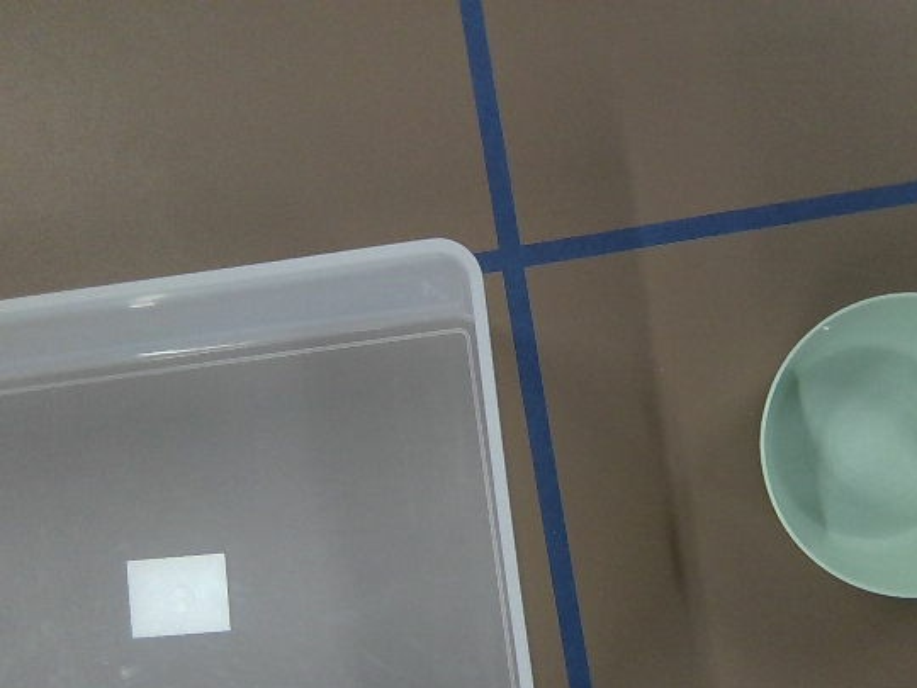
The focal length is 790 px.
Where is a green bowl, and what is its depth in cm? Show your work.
Position in the image: (911, 440)
Opposite edges: (912, 294), (912, 597)
Span in pixels = 597 - 294 = 303 px
True span ≈ 12.5 cm
Depth = focal length * true span / span in pixels = 790 * 12.5 / 303 = 32.6 cm
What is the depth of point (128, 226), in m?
0.357
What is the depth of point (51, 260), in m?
0.357
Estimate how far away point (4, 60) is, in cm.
35.9
